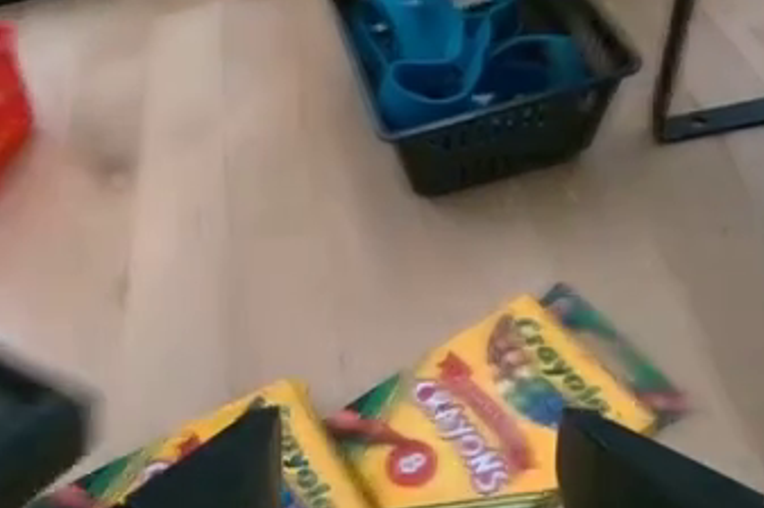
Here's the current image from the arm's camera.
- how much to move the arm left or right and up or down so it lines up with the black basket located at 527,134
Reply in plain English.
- 2.4 inches to the right and 0.7 inches up to line up with the black basket located at 527,134.
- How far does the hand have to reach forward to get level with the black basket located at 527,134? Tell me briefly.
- 9.2 inches forward.
